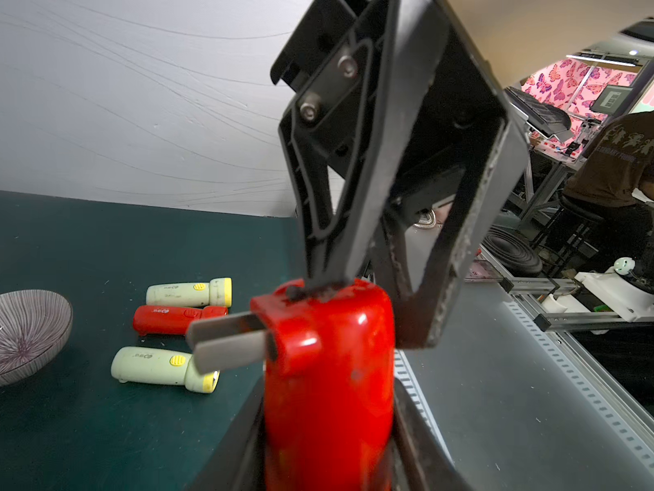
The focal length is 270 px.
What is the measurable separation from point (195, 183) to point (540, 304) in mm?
906

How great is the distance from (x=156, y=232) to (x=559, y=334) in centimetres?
90.1

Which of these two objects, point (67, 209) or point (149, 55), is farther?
point (67, 209)

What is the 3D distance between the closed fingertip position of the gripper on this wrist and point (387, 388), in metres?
0.03

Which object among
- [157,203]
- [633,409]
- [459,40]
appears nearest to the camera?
[459,40]

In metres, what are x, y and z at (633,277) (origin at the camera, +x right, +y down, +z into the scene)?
(0.801, 0.077, 0.720)

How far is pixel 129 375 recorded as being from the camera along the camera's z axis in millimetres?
333

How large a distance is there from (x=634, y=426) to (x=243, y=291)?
72.0 cm

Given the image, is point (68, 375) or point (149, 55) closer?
point (68, 375)

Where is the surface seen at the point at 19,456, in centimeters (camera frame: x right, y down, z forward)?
(-30.4, 19.5, 27.7)

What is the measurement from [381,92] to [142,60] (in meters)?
0.64

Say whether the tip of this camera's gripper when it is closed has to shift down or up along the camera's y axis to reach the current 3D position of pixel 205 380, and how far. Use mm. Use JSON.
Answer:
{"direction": "down", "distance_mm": 107}

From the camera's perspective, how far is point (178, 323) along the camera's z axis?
1.281 feet

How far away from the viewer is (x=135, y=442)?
12.08 inches

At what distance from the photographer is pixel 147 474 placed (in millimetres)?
290

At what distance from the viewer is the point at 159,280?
0.47 meters

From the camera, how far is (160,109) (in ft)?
1.87

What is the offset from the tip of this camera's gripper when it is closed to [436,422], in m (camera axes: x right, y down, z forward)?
(0.159, 0.192, 0.309)

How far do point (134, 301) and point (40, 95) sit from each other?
1.434 ft

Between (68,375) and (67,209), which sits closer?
(68,375)

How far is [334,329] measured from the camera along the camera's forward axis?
65mm

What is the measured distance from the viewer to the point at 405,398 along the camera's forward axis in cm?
8.2

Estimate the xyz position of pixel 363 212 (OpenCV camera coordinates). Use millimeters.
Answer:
(10, -9, 78)

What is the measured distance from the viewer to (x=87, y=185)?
0.63 meters

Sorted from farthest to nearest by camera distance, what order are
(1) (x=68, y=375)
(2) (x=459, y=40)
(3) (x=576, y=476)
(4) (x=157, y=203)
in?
(4) (x=157, y=203), (3) (x=576, y=476), (1) (x=68, y=375), (2) (x=459, y=40)

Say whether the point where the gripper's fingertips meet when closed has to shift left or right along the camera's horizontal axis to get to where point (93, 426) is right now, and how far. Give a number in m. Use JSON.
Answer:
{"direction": "left", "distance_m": 0.257}

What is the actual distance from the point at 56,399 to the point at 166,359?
0.387 ft
